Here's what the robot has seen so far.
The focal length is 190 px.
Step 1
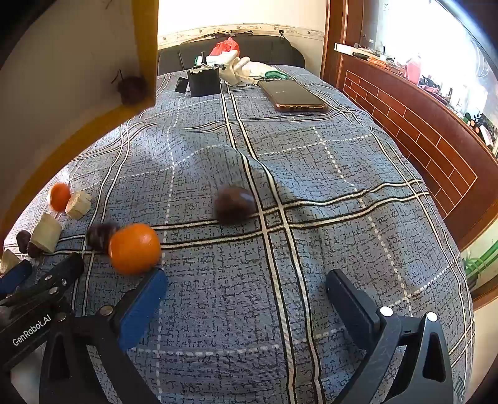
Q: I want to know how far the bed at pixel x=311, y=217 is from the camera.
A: 13 cm
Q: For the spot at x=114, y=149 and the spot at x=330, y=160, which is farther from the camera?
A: the spot at x=114, y=149
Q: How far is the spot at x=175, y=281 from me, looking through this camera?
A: 11 cm
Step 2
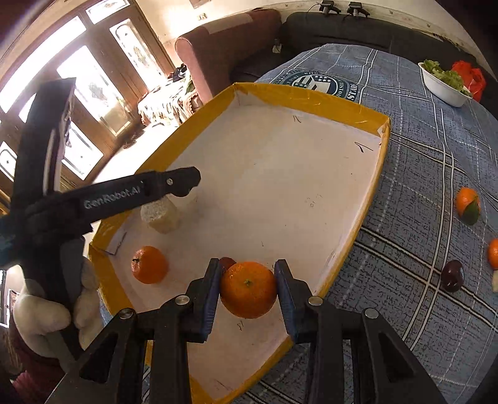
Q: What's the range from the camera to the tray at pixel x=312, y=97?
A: 19 cm
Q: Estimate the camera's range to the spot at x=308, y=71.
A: 28 cm
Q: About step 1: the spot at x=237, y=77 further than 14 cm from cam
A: yes
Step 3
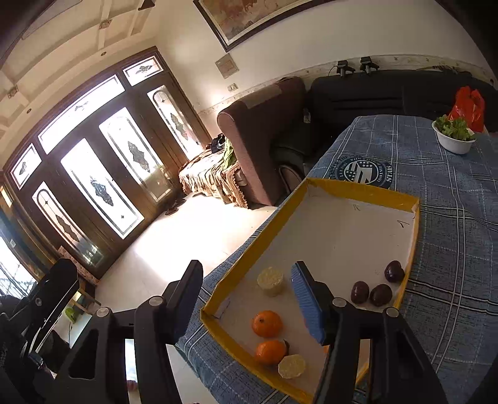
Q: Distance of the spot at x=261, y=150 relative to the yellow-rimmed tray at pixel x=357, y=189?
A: 115 cm
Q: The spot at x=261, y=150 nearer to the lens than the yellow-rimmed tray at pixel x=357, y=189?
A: no
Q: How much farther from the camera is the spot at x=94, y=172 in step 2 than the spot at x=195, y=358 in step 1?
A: 212 cm
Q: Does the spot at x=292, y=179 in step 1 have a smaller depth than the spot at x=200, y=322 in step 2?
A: no
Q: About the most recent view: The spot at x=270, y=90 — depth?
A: 128 cm
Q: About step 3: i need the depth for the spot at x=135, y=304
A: 159 cm
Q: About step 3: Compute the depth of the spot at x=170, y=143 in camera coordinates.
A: 280 cm
